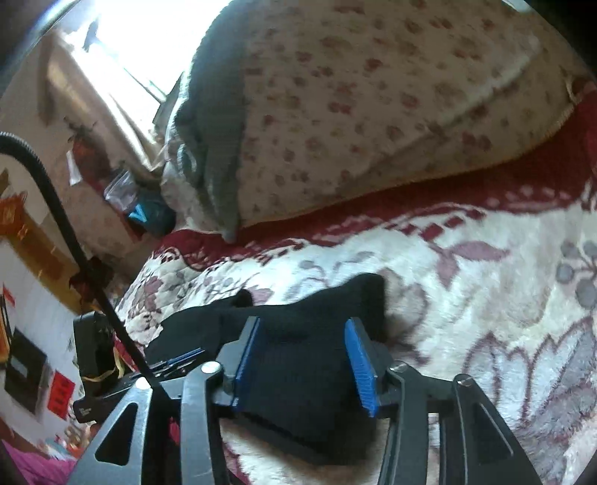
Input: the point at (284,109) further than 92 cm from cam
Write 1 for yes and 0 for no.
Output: 0
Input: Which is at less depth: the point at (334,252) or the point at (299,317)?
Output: The point at (299,317)
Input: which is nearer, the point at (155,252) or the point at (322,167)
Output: The point at (322,167)
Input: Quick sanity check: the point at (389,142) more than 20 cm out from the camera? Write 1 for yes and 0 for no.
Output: 1
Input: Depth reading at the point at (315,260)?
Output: 31.3 cm
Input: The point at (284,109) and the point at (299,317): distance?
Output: 42.0 cm
